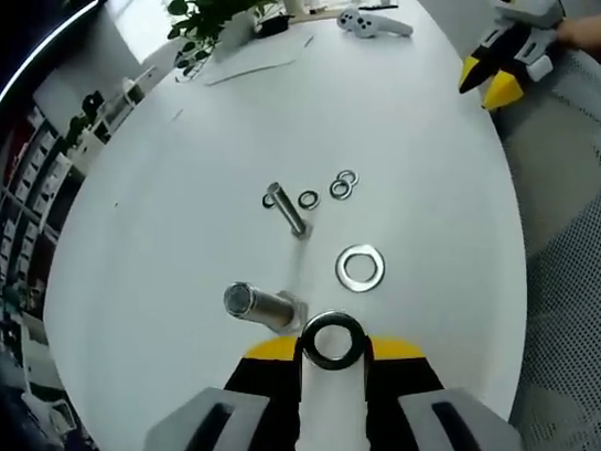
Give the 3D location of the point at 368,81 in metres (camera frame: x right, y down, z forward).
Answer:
(0.091, -0.209, 0.277)

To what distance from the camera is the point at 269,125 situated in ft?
0.93

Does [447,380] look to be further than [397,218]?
No

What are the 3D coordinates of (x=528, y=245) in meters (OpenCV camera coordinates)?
(0.189, 0.015, 0.123)

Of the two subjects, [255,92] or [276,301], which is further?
[255,92]

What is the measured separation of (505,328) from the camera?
105mm

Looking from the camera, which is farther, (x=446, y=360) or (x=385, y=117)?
(x=385, y=117)

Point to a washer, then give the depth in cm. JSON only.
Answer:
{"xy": [332, 340], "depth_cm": 14.7}

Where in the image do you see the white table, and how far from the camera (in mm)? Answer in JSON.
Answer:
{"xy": [183, 242], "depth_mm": 234}

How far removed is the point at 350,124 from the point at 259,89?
209 mm

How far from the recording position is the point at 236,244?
0.21 m

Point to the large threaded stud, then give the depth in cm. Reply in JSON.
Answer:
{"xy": [258, 304], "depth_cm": 11.3}

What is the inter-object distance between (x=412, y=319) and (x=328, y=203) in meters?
0.12

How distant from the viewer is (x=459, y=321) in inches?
4.83

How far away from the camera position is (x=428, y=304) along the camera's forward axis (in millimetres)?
136

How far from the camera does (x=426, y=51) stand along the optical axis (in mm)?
298

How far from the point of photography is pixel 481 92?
0.21 meters

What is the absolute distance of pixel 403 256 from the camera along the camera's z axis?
15.8 centimetres

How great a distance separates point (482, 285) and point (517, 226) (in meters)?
0.07

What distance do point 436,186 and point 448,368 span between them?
0.483 ft
